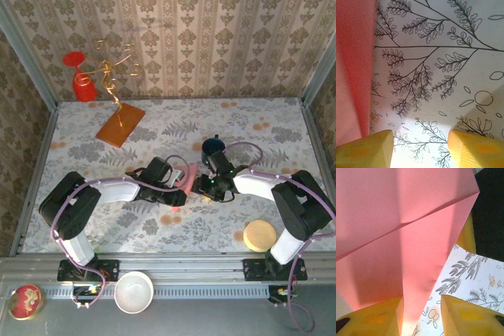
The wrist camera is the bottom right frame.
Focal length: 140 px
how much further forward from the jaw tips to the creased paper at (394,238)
0.6 inches.

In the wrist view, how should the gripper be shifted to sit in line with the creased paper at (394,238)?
Left by 0.7 inches, up by 1.6 inches.

